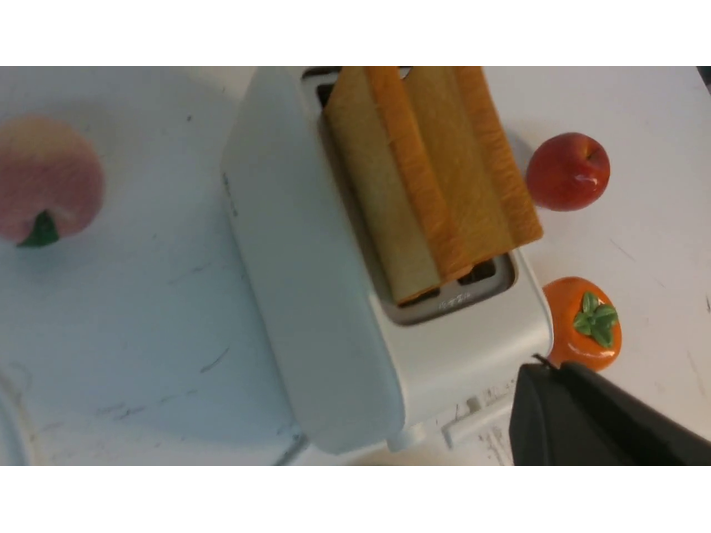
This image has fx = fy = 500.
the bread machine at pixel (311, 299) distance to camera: 27.9 centimeters.
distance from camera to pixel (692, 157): 72.9 centimeters.
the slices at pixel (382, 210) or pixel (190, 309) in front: The slices at pixel (382, 210).
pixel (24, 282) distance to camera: 32.0 centimeters.
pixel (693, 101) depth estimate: 78.2 centimeters.
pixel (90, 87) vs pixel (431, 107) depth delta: 14.2 centimeters.
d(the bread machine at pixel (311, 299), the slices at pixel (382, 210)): 7.1 centimeters.
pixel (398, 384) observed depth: 22.9 centimeters.
